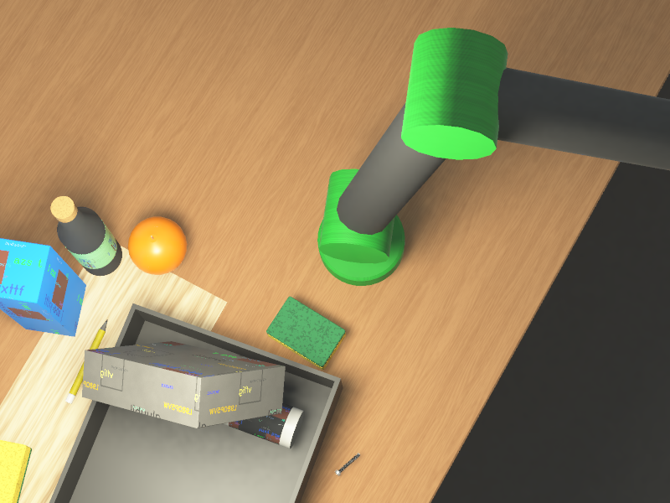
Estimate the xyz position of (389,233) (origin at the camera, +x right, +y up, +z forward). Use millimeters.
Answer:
(71, 23, 1748)

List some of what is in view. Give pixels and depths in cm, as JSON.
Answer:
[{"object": "box", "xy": [39, 288], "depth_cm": 168.7}, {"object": "bottle", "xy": [86, 237], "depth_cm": 175.6}]

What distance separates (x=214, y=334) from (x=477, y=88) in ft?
2.150

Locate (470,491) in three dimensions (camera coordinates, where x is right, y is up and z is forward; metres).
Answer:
(0.271, -0.480, 2.687)

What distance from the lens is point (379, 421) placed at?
183.2 centimetres

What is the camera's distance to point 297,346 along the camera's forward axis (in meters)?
1.836

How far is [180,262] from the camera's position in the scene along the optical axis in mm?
1867

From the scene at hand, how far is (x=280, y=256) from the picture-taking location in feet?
6.237

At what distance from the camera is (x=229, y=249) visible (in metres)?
1.907

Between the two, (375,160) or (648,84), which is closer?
(375,160)

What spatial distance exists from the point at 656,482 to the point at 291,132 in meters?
1.192

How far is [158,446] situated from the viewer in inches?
72.15

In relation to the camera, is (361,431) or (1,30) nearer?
(361,431)

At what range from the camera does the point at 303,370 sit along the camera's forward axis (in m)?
1.787

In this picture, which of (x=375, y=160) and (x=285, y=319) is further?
(x=285, y=319)

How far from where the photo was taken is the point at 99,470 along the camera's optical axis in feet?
5.996

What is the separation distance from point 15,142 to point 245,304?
1.385 ft

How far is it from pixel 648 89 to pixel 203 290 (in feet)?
2.309
